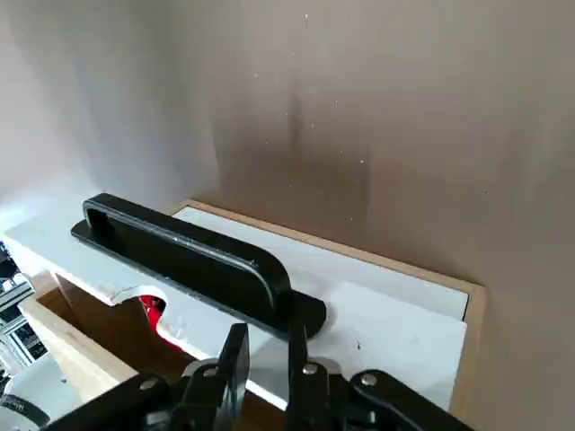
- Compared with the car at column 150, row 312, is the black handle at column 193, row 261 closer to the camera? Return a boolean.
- True
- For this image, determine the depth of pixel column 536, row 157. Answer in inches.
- Approximately 8.6 in.
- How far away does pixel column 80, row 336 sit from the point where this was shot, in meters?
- It's roughly 0.267 m from the lens.
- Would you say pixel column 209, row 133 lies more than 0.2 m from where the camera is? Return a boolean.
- True
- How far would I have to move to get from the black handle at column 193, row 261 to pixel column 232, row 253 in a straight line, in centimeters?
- Around 4.5 cm.
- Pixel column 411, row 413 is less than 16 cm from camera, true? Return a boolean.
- True
